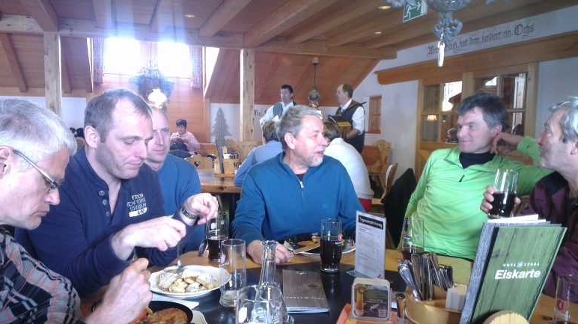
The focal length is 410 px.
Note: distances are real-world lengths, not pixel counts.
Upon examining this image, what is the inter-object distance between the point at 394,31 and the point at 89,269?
264 inches

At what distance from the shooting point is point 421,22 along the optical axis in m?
6.36

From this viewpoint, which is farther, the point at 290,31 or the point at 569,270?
the point at 290,31

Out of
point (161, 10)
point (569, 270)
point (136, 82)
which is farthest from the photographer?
point (136, 82)

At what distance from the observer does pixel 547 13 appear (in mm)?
5259

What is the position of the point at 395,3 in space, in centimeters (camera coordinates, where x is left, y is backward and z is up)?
(-70, -265, 104)

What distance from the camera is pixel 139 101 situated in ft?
5.51

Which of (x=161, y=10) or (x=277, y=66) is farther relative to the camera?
(x=277, y=66)

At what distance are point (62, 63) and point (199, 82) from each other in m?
3.41

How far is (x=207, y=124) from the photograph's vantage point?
11411mm

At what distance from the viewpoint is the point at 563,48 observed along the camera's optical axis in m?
5.06

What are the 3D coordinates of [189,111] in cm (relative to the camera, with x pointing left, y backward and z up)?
(278, -1135, 140)

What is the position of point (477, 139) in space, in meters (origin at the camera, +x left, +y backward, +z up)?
(-1.10, -2.38, 0.13)

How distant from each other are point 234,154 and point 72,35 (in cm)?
382

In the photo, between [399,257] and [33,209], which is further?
[399,257]

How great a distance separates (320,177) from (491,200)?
94cm

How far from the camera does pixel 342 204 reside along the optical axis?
7.94 ft

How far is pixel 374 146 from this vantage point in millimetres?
9160

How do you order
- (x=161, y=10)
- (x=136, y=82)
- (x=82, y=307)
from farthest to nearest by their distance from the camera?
(x=136, y=82), (x=161, y=10), (x=82, y=307)

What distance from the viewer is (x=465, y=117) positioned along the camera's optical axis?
2.44 meters

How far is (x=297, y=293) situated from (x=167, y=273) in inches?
18.9

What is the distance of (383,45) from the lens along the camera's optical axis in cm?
791

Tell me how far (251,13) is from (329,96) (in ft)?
17.4
